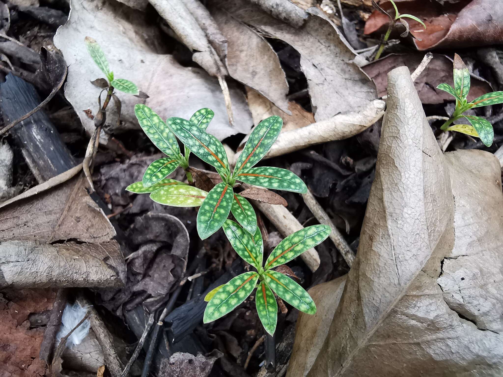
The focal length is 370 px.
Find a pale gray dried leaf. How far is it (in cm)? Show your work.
Position in the image: (252, 60)
Edges: (215, 7), (288, 113)
Size in the image = √((288 − 215)² + (113 − 7)²) = 129 px
True size ≈ 6.2 cm
Depth = focal length × true size ÷ size in the image = 370 × 6.2 ÷ 129 = 17.8 cm
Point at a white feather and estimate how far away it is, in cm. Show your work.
Position in the image: (71, 323)
Edges: (68, 346), (78, 303)
Size in the image = √((78 − 68)² + (346 − 303)²) = 44 px
True size ≈ 1.9 cm
Depth = focal length × true size ÷ size in the image = 370 × 1.9 ÷ 44 = 16.0 cm
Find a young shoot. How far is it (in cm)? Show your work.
Position in the image: (264, 275)
Edges: (204, 322), (327, 225)
Size in the image = √((327 − 204)² + (322 − 225)²) = 157 px
True size ≈ 5.7 cm
Depth = focal length × true size ÷ size in the image = 370 × 5.7 ÷ 157 = 13.4 cm
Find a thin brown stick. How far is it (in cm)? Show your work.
Position in the image: (253, 350)
Edges: (243, 367), (262, 335)
Size in the image = √((262 − 243)² + (367 − 335)²) = 37 px
True size ≈ 1.6 cm
Depth = focal length × true size ÷ size in the image = 370 × 1.6 ÷ 37 = 16.0 cm
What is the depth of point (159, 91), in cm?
17.7
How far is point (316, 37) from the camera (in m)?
0.18
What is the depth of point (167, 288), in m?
0.16
